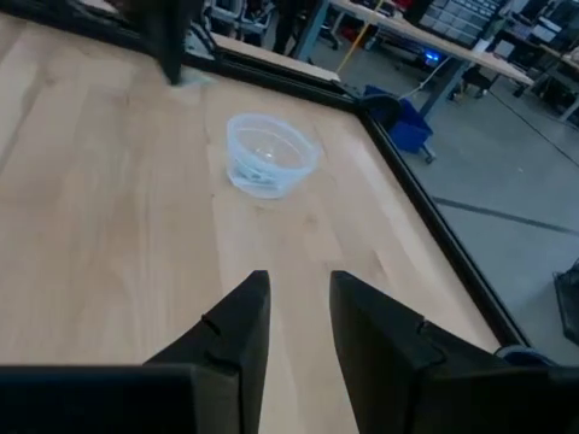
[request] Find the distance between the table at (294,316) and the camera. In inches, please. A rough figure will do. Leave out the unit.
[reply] 13
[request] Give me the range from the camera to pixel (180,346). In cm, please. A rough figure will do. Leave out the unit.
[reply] 6
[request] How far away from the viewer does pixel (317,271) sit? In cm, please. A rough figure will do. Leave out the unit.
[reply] 39
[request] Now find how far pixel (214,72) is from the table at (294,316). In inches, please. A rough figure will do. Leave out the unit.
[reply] 18
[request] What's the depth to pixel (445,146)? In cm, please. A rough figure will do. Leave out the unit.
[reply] 340
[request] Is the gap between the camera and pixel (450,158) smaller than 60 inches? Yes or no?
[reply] no
